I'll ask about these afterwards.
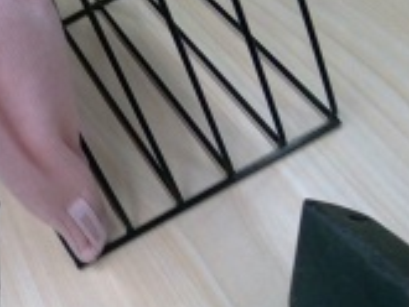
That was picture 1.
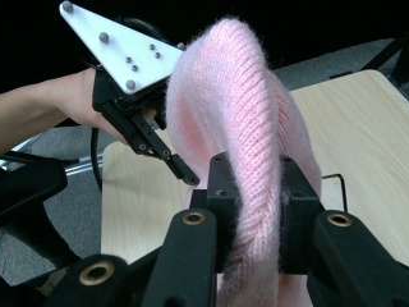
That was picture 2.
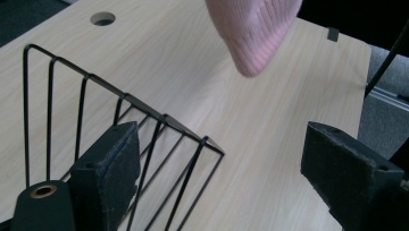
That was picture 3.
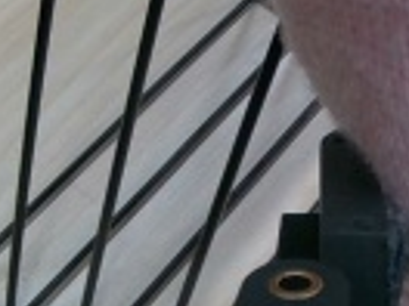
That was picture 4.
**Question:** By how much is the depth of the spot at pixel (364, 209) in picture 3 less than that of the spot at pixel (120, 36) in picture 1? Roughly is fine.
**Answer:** 12 in

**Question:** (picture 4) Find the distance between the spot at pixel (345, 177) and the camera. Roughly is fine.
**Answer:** 4 in

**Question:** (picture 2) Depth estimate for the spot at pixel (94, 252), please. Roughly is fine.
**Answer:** 45 in

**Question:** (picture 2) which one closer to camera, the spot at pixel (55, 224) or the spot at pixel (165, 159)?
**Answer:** the spot at pixel (165, 159)

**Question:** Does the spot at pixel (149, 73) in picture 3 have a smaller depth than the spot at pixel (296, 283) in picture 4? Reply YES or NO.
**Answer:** NO

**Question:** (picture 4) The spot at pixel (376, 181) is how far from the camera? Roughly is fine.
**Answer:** 4 in

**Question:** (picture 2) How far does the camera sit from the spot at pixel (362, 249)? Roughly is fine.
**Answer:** 2 in

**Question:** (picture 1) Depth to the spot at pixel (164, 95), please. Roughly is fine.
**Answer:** 13 in

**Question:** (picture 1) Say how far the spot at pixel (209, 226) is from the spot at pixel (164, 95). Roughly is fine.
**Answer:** 4 in

